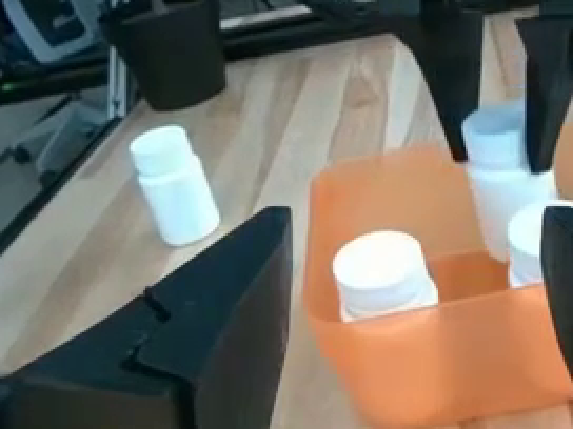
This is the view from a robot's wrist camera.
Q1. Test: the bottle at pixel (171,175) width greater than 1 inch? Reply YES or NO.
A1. YES

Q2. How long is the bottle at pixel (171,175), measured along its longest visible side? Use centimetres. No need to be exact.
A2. Physically, the bottle at pixel (171,175) is about 8 centimetres in length.

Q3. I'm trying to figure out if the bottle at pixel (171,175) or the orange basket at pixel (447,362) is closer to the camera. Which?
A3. Comparing the bottle at pixel (171,175) with the orange basket at pixel (447,362), the nearer to the camera is the orange basket.

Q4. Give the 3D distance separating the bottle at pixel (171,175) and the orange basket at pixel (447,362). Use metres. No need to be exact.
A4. The distance separating the bottle at pixel (171,175) and the orange basket at pixel (447,362) is roughly 0.24 metres.

